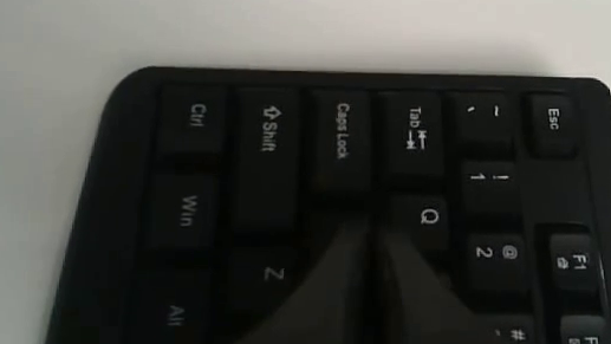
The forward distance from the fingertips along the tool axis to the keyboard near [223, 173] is 1.2 inches.
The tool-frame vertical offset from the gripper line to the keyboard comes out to 0.5 inches up.
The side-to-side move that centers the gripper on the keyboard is 1.4 inches left.
